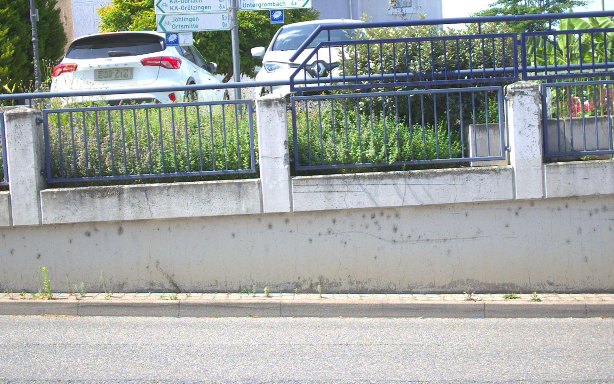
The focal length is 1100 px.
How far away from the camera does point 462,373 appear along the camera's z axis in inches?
314

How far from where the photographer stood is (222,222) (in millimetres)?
11176

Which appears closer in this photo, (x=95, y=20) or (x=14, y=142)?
(x=14, y=142)

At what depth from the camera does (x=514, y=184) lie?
36.2 ft

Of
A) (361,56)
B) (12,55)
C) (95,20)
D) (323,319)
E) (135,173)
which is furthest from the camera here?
(95,20)

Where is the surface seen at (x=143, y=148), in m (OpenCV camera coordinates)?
(-1.69, -0.42, 11.50)

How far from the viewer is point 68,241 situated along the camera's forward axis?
37.0ft

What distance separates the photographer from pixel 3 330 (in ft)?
32.7

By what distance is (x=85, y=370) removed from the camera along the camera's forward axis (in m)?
8.16

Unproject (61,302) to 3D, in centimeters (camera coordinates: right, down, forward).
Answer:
(-243, 113, 1092)

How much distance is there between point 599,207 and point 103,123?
5.48 m

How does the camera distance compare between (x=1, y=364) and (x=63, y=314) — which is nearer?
(x=1, y=364)

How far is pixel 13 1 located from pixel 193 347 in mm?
19786

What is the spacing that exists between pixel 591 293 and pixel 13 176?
19.9ft

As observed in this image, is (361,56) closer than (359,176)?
No

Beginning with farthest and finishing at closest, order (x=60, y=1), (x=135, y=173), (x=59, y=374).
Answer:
(x=60, y=1) > (x=135, y=173) > (x=59, y=374)

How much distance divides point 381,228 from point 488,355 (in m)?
2.64

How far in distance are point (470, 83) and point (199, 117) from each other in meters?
3.08

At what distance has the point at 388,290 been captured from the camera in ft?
36.7

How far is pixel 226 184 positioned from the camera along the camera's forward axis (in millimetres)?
11058

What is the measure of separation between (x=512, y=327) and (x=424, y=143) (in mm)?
2137

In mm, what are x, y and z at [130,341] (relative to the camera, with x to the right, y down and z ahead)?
(-1491, 1305, 9395)

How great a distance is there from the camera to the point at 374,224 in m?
11.2
